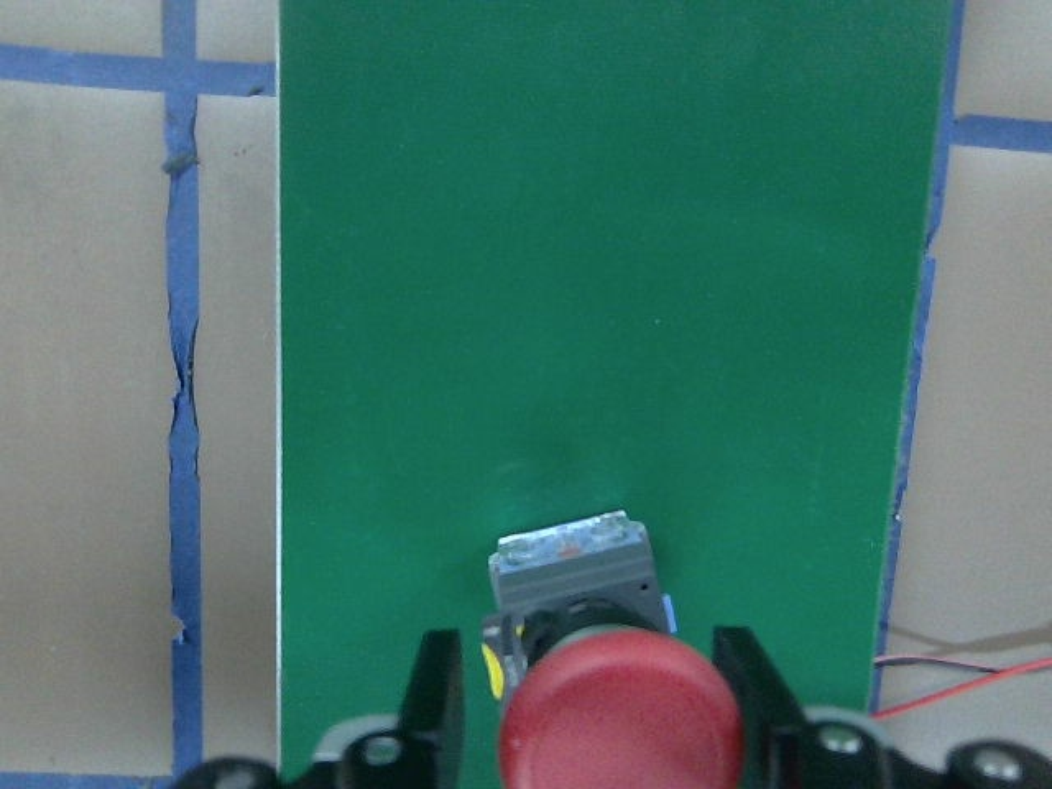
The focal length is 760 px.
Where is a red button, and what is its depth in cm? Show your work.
Position in the image: (622, 707)
Edges: (508, 709), (737, 709)
Span in pixels = 737 - 508 = 229 px
Real span ≈ 3.8 cm
Depth = focal length · real span / span in pixels = 760 · 3.8 / 229 = 12.6 cm
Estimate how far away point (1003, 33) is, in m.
0.24
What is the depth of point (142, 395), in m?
0.24
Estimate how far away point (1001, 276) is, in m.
0.25
